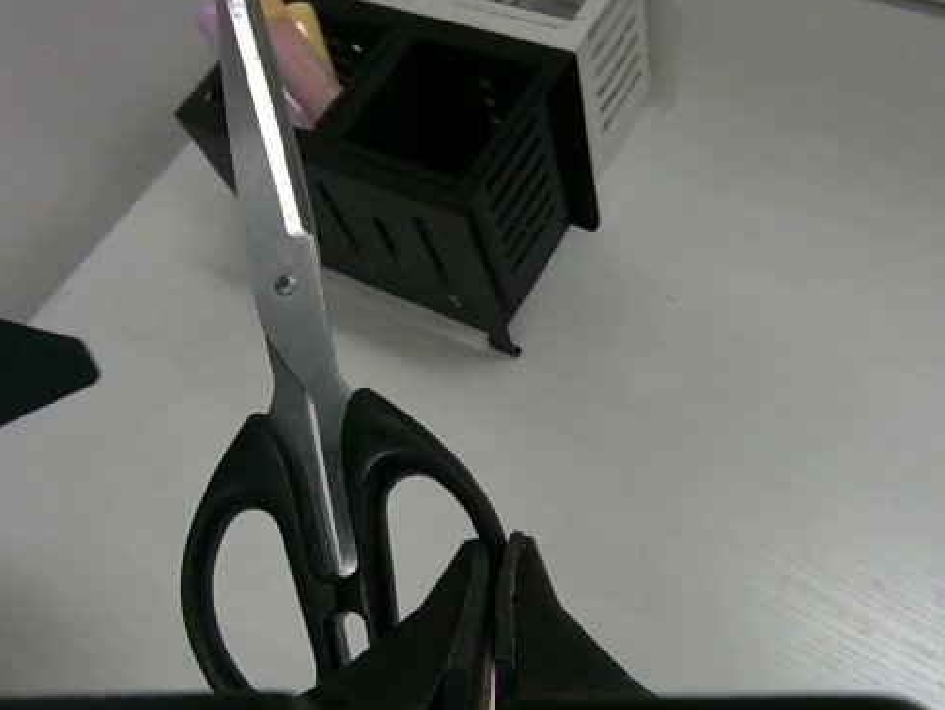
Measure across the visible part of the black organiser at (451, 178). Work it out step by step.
True size ≈ 14.6 cm
Opposite edges: (395, 294), (461, 26)
Size in pixels = sqrt((461 - 395)^2 + (294 - 26)^2) = 276 px
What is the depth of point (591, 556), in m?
0.403
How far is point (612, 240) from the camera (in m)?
0.479
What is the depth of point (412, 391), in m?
0.463
